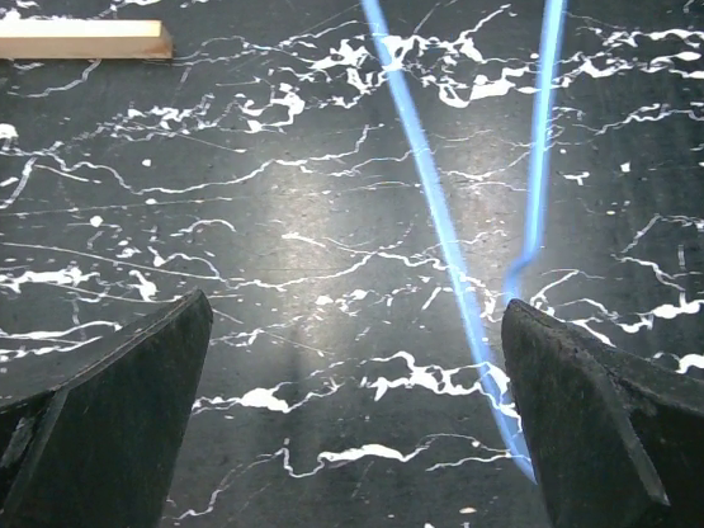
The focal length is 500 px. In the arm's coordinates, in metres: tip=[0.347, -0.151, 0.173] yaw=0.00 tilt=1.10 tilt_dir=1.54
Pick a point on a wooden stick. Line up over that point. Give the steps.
Wooden stick: pixel (18, 39)
Spot straight below the gripper: (345, 338)
Error right in the picture ≈ -0.213 m
Error up in the picture ≈ 0.186 m
Picture right, in the arm's axes = (cos(yaw), sin(yaw)) = (cos(0.00), sin(0.00)) = (1.000, 0.000)
Picture up, in the arm's axes = (-sin(yaw), cos(yaw)) = (0.000, 1.000)
Move = error right · picture right + error up · picture up = -0.213 · (1.000, 0.000) + 0.186 · (0.000, 1.000) = (-0.213, 0.186) m
Goal = tip + move = (0.347, -0.151) + (-0.213, 0.186) = (0.134, 0.035) m
Distance to move = √((-0.213)² + 0.186²) = 0.283 m
Already lined up (within 0.02 m)? 0.283 ≥ 0.02, so no
